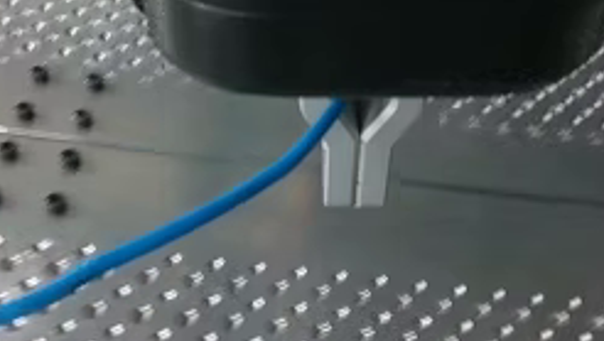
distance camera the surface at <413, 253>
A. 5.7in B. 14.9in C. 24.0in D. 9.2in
B
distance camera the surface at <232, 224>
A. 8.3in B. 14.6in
B
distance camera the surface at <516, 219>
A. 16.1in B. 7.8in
A
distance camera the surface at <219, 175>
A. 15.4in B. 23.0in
A
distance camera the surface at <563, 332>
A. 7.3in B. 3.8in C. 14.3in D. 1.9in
C
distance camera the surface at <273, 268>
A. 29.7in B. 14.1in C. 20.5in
B
